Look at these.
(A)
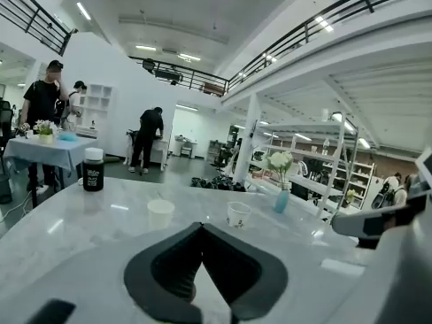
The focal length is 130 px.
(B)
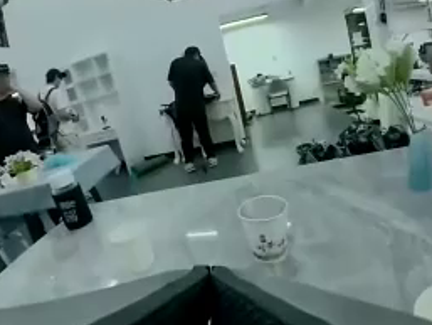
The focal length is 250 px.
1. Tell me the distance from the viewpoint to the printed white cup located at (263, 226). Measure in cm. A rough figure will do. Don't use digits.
Thirty-four centimetres
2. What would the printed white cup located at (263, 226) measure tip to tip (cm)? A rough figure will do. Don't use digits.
Ten centimetres
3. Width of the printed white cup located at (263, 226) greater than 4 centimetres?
Yes
